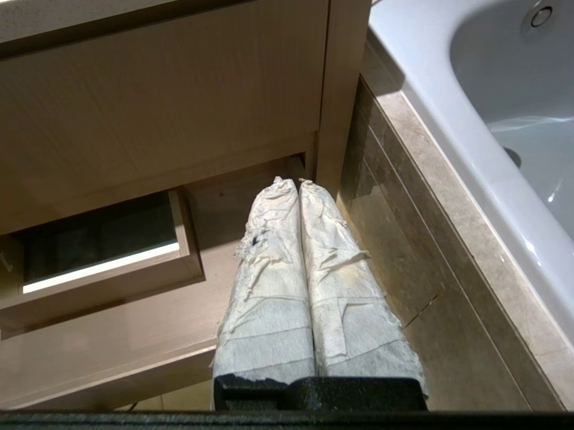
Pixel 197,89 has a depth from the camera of 52 centimeters.
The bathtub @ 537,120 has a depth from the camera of 96 centimeters.
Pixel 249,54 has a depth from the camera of 50 centimeters.
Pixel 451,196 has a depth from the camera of 52 centimeters.
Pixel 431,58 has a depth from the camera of 62 centimeters.
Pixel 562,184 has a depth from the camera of 90 centimeters.
